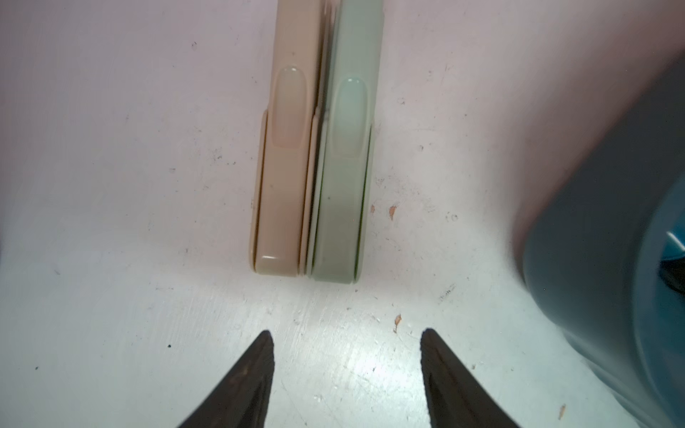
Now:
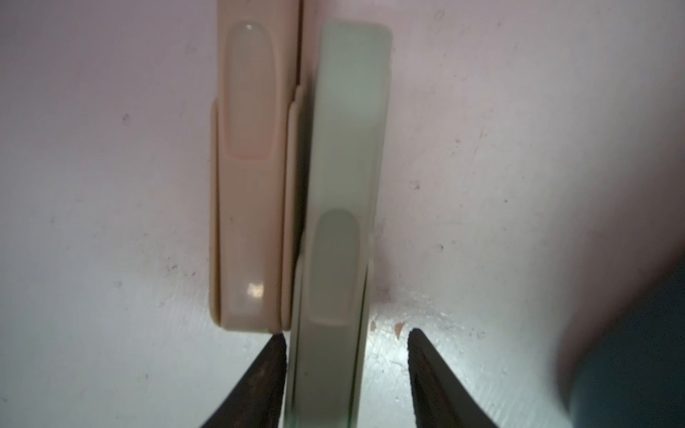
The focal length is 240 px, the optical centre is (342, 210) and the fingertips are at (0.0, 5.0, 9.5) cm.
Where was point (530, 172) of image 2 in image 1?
[481, 95]
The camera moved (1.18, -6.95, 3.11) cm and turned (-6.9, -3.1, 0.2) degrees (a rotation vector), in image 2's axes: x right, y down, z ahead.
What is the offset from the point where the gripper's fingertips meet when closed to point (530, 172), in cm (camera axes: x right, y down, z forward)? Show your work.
Same point in image 1: (481, 95)
Lens distortion: small, but non-square pixels can throw off triangulation
Estimated depth ≈ 10.4 cm
Right of the camera = (x − centre x) × depth ÷ focal length = (530 − 342) × 10.4 ÷ 240 = 8.1 cm
Down from the camera = (y − centre y) × depth ÷ focal length = (172 − 210) × 10.4 ÷ 240 = -1.6 cm
From the fingertips = (right, down, depth) − fingertips = (8.1, -1.6, 10.4) − (0.0, 5.0, 9.5) = (8.1, -6.6, 0.9) cm
Between the fingers? no
